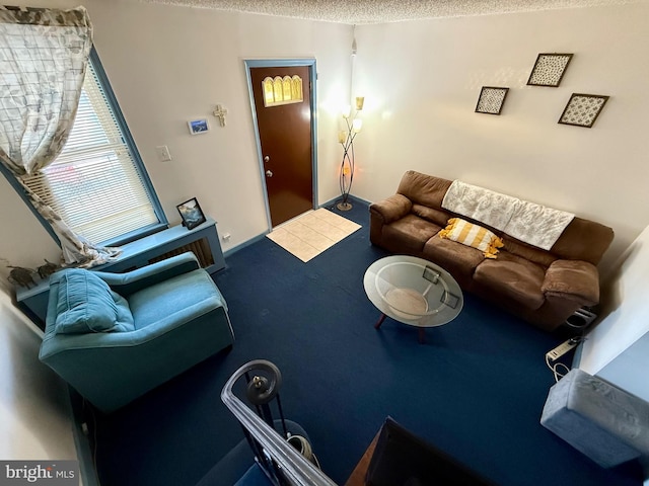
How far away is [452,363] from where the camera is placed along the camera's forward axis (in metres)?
2.08

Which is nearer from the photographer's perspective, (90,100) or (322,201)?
(90,100)

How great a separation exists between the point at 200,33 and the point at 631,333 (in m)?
3.78

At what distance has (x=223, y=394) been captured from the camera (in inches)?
34.0

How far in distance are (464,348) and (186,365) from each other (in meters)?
2.21

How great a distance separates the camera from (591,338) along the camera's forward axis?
2.06m

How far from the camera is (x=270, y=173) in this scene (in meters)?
3.27

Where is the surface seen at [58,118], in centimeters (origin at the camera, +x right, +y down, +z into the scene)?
(-181, -85, 177)

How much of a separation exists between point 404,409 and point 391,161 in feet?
9.89

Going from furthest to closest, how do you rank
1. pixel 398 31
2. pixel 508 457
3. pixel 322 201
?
pixel 322 201, pixel 398 31, pixel 508 457

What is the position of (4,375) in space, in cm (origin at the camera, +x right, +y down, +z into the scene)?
(-162, 67, 132)

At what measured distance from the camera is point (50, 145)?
5.87ft

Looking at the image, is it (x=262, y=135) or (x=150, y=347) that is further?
(x=262, y=135)

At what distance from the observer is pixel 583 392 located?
5.08 feet

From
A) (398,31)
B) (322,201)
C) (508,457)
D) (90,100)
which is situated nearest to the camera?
(508,457)

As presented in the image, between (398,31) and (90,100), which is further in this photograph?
(398,31)

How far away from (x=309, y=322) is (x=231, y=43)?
268cm

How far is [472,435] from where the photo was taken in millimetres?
1697

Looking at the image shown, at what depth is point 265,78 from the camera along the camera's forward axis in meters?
2.79

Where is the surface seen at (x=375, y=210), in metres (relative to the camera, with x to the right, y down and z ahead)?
(0.60, -0.39, 3.06)

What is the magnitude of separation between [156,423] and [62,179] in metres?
1.95

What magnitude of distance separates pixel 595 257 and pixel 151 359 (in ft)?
11.9

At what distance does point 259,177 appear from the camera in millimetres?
3170
